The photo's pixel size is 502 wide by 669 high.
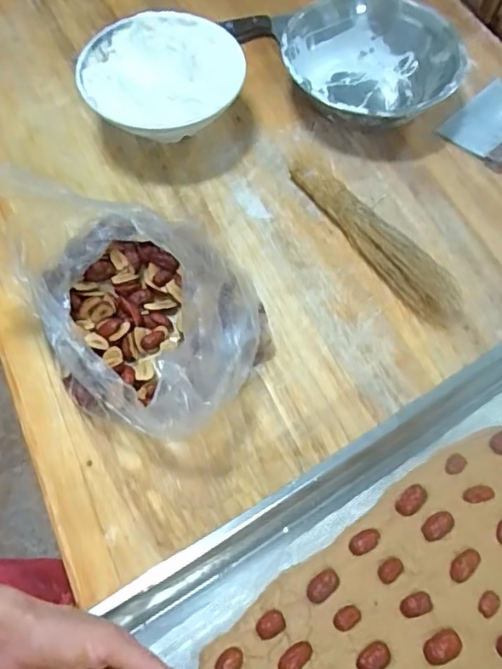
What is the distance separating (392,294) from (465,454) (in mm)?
199

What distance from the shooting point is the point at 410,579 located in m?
0.504

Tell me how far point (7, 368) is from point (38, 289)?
10.8 cm

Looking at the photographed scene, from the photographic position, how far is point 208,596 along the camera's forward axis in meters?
0.516

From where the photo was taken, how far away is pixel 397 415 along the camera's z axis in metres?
0.544

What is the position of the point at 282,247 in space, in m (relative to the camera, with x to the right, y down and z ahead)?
(0.038, -0.104, 0.702)

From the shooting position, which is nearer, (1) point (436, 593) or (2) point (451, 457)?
(1) point (436, 593)

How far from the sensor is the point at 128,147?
774 millimetres

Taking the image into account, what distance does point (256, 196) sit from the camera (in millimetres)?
735

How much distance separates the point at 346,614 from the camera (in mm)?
490

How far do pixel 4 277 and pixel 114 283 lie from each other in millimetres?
123

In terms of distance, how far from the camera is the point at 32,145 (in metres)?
0.772

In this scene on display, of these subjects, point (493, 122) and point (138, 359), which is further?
point (493, 122)

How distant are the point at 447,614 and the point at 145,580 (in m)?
0.253

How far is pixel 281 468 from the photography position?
1.897 feet

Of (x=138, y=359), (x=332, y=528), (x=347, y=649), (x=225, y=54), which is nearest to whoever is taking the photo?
(x=347, y=649)

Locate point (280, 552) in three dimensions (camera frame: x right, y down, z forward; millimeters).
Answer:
(27, 199, 535)

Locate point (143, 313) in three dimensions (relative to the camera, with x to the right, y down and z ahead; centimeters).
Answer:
(-11.8, -2.3, 64.9)

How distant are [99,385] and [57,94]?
1.576 feet

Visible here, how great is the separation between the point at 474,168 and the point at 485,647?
0.558 m

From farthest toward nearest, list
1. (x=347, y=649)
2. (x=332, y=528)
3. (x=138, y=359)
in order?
(x=138, y=359) > (x=332, y=528) > (x=347, y=649)

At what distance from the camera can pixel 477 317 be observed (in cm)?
65.0
